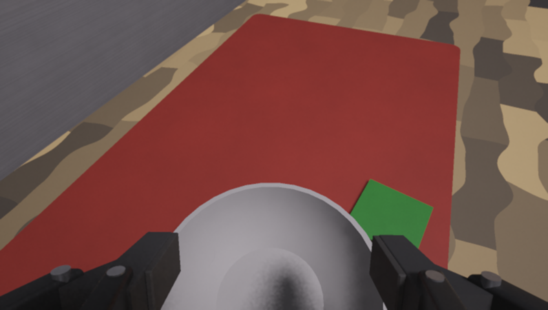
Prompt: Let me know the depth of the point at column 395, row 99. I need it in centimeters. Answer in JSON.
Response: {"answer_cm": 29.1}

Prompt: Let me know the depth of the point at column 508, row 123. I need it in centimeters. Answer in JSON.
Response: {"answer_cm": 26.4}

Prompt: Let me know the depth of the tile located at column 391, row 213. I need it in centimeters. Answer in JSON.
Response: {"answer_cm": 20.5}

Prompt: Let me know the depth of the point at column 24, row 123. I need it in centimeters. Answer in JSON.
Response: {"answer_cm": 48.5}

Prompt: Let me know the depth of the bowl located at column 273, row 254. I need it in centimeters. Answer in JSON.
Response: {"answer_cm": 18.7}

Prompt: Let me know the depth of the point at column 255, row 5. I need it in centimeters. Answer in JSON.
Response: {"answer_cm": 45.1}

